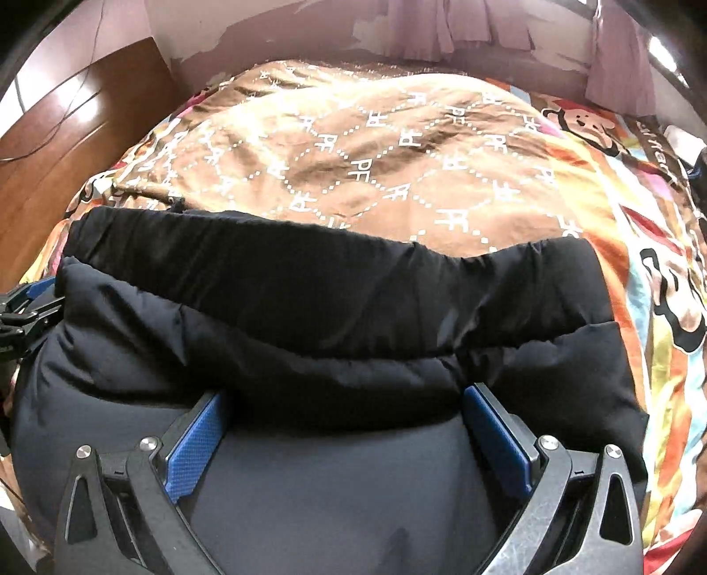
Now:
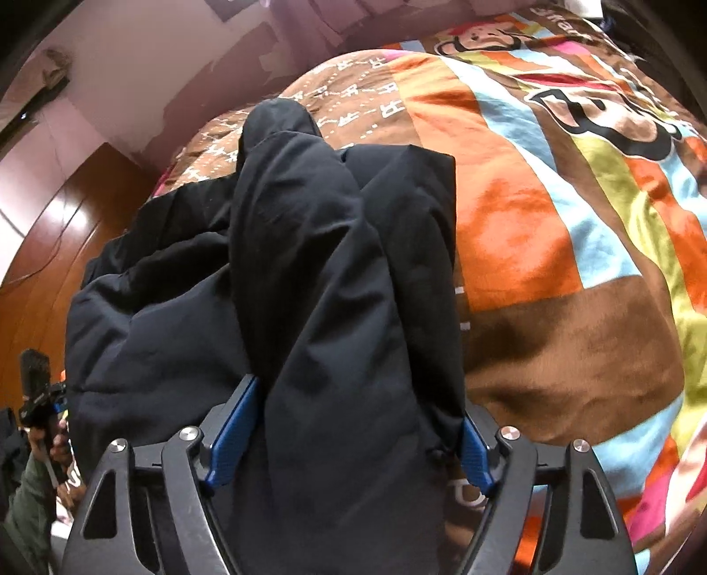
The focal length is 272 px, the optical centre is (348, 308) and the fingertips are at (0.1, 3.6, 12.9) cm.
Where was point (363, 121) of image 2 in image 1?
[535, 220]
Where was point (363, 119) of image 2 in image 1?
[534, 217]
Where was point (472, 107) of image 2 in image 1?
[622, 276]
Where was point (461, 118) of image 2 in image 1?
[615, 286]
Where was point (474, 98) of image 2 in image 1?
[628, 267]
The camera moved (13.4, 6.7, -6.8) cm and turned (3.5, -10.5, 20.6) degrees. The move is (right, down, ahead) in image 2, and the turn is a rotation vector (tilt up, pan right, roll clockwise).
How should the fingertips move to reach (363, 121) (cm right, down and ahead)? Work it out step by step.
In image 1: (535, 220)
Lens distortion: too large to triangulate
Estimated depth ≈ 21.4 cm
Right of the camera ≈ 1.4 cm
Down from the camera ≈ -17.7 cm
From the fingertips = (right, down, depth) - fingertips = (1.4, -17.7, 21.4) - (0.1, 3.6, 12.9) = (1.3, -21.3, 8.5) cm
Would the fingertips close on that exact spot? no
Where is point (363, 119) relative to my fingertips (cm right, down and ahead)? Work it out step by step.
In image 1: (534, 217)
Lens distortion: too large to triangulate
Estimated depth ≈ 21.7 cm
Right of the camera ≈ 1.4 cm
Down from the camera ≈ -18.3 cm
From the fingertips = (right, down, depth) - fingertips = (1.4, -18.3, 21.7) - (0.1, 3.6, 12.9) = (1.3, -21.9, 8.8) cm
Would the fingertips close on that exact spot? no
